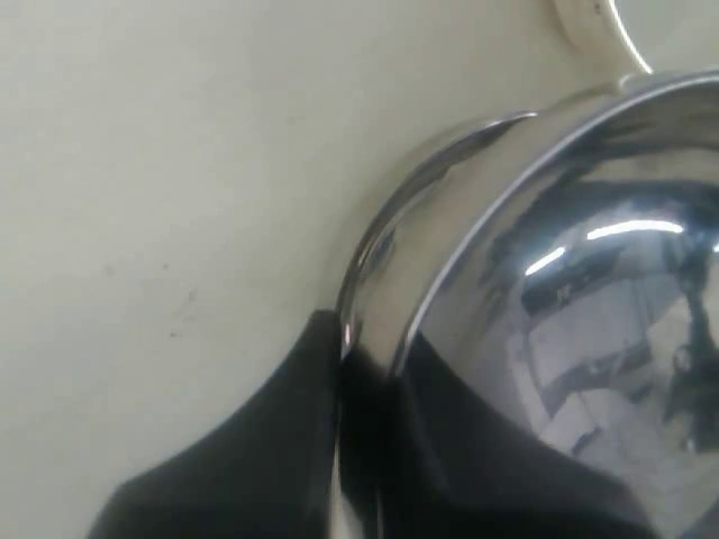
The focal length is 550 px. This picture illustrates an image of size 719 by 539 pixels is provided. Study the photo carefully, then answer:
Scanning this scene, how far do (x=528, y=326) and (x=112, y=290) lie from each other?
5.21 inches

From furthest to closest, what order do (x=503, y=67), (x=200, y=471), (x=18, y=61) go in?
(x=503, y=67)
(x=18, y=61)
(x=200, y=471)

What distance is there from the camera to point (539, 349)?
0.148 meters

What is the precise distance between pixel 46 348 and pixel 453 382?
0.485 feet

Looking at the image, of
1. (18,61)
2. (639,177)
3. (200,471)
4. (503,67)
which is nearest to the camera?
(200,471)

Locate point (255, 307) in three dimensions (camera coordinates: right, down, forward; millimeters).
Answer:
(-37, 23, 201)

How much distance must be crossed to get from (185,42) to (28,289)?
0.094m

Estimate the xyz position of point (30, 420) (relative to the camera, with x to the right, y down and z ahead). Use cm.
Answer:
(-10.6, 5.7, 18.2)

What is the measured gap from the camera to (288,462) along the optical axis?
65 mm

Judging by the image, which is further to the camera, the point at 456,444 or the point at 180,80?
the point at 180,80

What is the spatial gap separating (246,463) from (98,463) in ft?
0.506

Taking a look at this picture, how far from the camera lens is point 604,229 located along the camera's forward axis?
15.0 cm

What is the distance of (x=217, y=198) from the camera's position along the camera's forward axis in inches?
7.58

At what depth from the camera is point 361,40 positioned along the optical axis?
203 millimetres

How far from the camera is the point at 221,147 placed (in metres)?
0.191

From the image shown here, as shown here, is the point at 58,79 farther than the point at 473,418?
Yes

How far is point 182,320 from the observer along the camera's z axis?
194mm

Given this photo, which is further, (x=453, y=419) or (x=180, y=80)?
(x=180, y=80)

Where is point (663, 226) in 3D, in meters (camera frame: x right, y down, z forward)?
(0.085, -0.005, 0.154)

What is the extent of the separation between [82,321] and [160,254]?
3.2 centimetres

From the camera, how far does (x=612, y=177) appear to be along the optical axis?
0.145 meters

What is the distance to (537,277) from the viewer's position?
14.7 cm

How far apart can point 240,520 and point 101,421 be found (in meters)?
0.162
